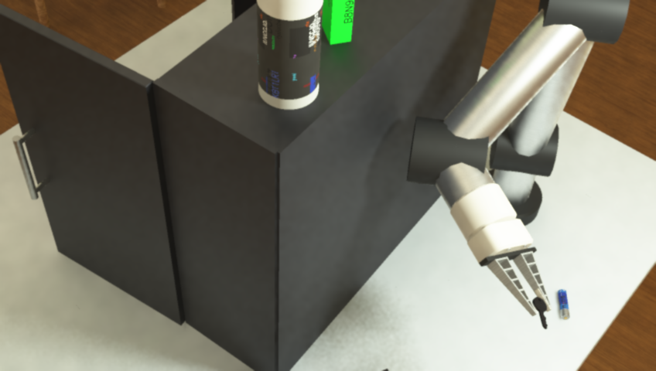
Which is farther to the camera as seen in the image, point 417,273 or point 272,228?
point 417,273

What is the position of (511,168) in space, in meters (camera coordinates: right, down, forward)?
(0.296, -0.027, 1.457)

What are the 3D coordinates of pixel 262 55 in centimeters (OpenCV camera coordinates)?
(-6.9, -13.8, 95.5)

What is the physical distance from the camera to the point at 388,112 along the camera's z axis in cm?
116.7

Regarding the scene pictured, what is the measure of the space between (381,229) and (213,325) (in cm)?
29.4

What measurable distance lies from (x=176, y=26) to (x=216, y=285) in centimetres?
78.0

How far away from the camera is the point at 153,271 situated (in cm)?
131.8

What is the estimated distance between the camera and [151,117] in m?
1.048

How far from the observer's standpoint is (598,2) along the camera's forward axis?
1096 mm

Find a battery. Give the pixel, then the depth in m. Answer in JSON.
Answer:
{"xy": [563, 304], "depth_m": 1.436}

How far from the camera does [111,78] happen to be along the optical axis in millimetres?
1037

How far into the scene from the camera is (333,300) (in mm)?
1365

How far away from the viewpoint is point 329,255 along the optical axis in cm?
124.6

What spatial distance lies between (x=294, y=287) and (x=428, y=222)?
1.393ft

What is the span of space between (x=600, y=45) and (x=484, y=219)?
2026 mm

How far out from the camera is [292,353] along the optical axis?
4.337ft

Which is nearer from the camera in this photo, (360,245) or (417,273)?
(360,245)

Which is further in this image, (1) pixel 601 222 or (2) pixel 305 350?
(1) pixel 601 222
